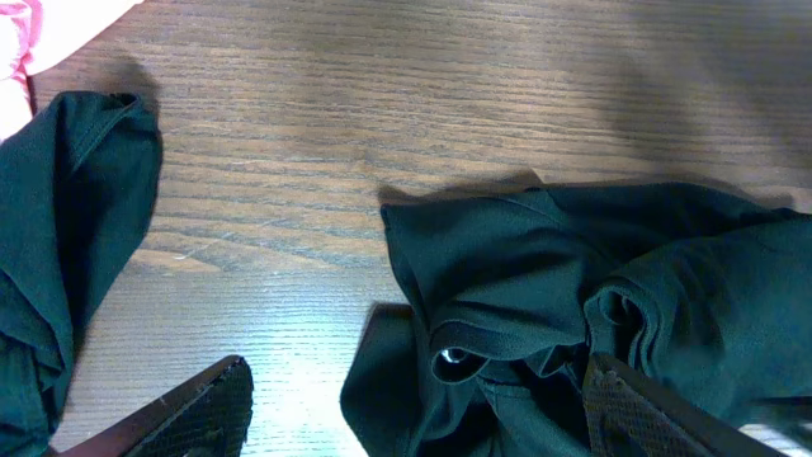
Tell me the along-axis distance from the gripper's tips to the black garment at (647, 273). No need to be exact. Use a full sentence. Ignoring sideways offset, the black garment at (647, 273) is ahead of the fingertips along the gripper's pointing direction by 136 millimeters.
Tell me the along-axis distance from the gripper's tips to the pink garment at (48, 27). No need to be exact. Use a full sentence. Ignoring sideways offset, the pink garment at (48, 27) is ahead of the fingertips along the gripper's pointing direction by 189 millimeters.
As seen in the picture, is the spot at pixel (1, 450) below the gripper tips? Yes.
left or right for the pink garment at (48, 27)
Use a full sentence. Relative to my fingers, the pink garment at (48, 27) is on my left.
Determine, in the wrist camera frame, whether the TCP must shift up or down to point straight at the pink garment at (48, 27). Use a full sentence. For the fingers to point right at the pink garment at (48, 27), the wrist-cam view says move up.
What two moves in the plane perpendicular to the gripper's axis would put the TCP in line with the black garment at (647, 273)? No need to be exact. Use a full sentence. In the gripper's own frame, pointing the fingers straight at the black garment at (647, 273) calls for a shift of 142 millimeters to the right and 58 millimeters down.
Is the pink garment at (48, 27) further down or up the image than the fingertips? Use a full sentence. In the image, the pink garment at (48, 27) appears further up.
